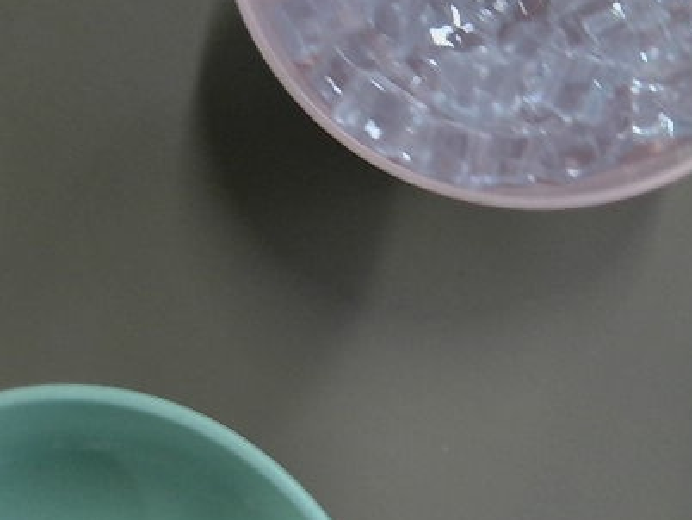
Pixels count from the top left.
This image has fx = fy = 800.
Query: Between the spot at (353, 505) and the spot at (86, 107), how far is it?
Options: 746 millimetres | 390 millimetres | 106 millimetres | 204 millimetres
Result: 204 millimetres
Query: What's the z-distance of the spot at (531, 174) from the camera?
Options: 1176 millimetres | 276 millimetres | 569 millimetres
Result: 276 millimetres
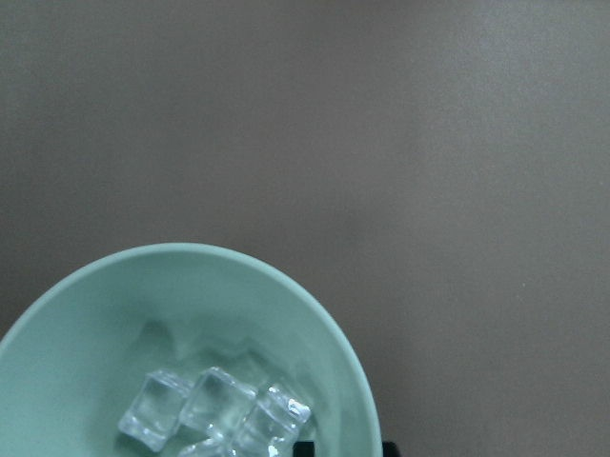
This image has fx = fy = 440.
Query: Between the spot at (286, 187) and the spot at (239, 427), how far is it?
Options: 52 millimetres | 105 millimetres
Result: 105 millimetres
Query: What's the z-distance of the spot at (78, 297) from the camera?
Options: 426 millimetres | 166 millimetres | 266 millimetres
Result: 166 millimetres
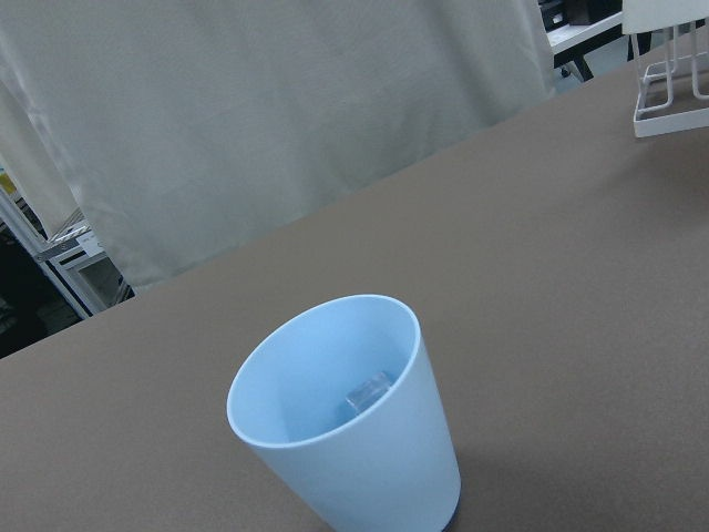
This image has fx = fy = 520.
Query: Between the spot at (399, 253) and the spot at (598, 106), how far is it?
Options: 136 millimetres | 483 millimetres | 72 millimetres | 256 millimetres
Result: 256 millimetres
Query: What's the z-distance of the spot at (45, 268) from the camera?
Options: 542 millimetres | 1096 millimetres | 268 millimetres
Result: 1096 millimetres
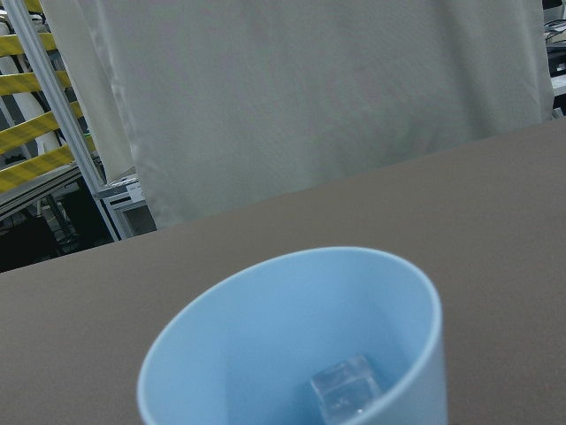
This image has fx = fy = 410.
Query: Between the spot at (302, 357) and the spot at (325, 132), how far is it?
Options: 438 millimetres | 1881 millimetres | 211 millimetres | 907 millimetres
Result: 907 millimetres
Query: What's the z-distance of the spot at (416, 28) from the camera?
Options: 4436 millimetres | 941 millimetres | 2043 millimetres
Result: 941 millimetres
